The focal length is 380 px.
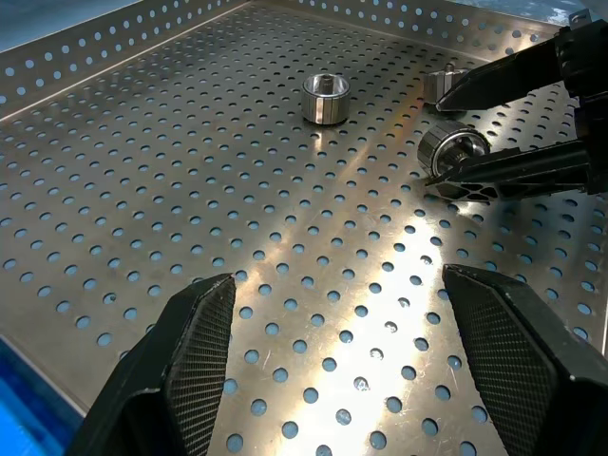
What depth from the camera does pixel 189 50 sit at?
35.5 centimetres

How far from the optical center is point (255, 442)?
0.457 ft

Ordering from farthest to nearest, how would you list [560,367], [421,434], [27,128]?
[27,128] > [421,434] > [560,367]

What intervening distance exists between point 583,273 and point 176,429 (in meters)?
0.22

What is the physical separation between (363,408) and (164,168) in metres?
0.19

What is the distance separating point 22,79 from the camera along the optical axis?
0.28m

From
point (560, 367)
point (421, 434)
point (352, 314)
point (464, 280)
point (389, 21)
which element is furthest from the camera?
point (389, 21)

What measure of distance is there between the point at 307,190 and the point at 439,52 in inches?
9.63

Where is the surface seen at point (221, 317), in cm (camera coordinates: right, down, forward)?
(-2.1, 2.2, 9.5)

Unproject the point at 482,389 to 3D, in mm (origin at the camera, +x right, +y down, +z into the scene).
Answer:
(41, 37, 86)

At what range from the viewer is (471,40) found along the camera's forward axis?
365 mm

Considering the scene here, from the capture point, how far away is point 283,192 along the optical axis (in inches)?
9.21

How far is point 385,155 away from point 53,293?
210 millimetres

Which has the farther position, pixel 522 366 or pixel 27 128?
pixel 27 128

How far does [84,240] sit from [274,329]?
11.9 centimetres

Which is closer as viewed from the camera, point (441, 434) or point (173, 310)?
point (173, 310)

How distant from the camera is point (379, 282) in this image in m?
0.19

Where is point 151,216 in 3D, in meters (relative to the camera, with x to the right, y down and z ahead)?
(-0.089, -0.008, 0.217)

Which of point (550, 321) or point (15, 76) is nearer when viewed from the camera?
point (550, 321)

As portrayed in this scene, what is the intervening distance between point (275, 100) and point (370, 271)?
17.6cm

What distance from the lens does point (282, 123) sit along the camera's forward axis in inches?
11.14

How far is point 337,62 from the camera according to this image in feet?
1.14

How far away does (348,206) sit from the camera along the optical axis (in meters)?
0.22
